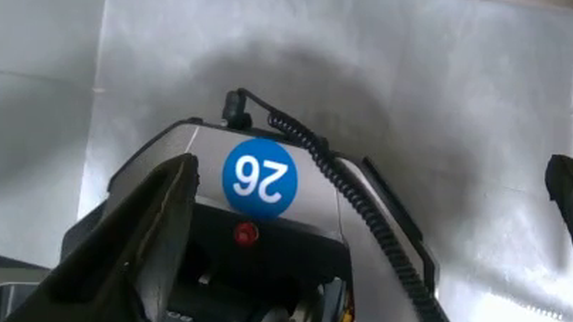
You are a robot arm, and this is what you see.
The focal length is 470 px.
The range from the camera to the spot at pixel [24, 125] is 84.2cm.
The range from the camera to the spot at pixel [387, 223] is 51.3cm.
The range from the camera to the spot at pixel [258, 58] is 80.5cm.
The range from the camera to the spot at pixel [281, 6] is 78.3cm.
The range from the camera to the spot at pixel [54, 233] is 94.6cm.
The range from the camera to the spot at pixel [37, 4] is 80.9cm.
